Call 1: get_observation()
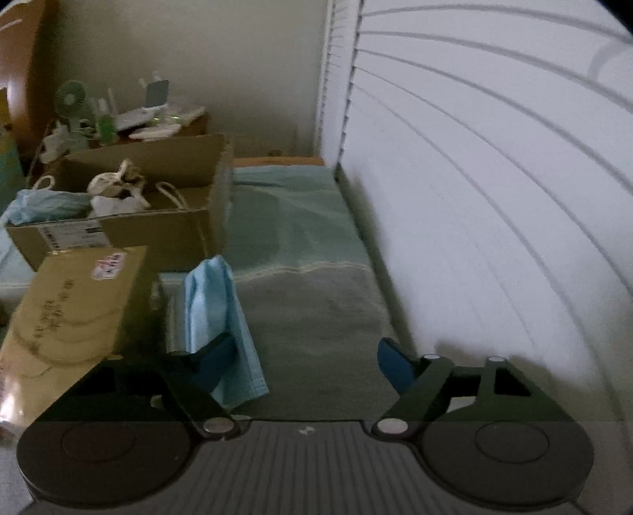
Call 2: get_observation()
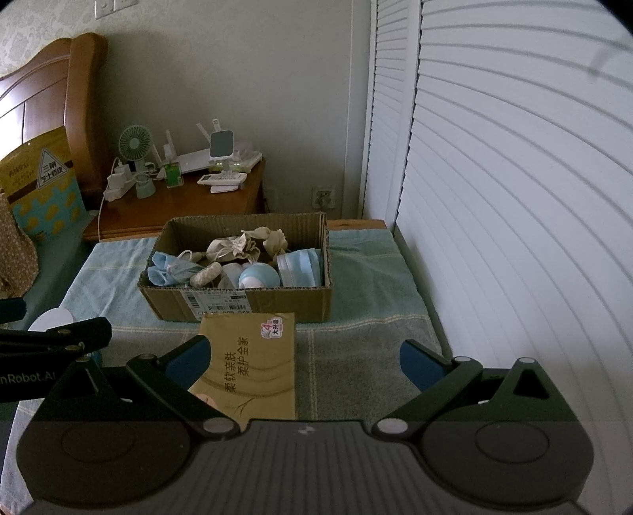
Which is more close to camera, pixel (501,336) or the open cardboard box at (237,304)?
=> pixel (501,336)
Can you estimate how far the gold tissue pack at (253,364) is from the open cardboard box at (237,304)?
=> 9.7 cm
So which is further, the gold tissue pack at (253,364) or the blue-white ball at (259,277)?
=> the blue-white ball
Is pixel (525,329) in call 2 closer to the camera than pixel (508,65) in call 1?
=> no
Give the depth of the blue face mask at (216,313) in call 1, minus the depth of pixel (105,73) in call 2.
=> -50.6 cm
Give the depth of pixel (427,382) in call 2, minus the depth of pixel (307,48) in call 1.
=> -56.2 cm
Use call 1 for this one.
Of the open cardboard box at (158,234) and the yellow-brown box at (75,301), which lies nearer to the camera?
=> the yellow-brown box
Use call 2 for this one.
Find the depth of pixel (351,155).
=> 93.9 cm
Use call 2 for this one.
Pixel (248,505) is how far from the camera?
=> 3.4 cm
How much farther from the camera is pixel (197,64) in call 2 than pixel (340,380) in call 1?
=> 53.8 cm
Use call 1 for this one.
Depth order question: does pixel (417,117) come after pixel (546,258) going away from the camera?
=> yes
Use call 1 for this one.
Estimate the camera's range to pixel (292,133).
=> 87.4 cm
